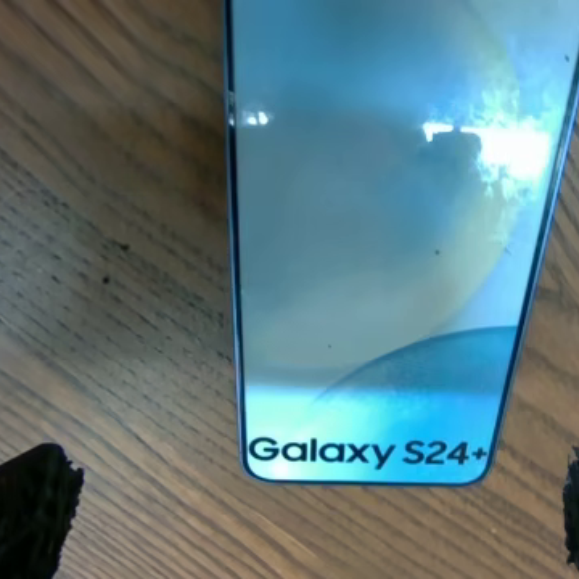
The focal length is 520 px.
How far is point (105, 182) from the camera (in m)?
0.126
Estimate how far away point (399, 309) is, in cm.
13.1
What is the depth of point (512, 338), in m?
0.135
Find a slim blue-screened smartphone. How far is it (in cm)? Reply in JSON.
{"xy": [402, 97], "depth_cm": 10.9}
